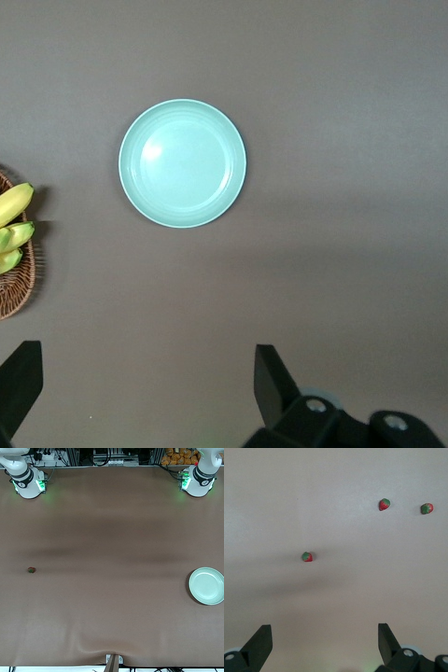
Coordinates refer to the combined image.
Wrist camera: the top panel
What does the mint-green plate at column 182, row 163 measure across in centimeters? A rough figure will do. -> 20
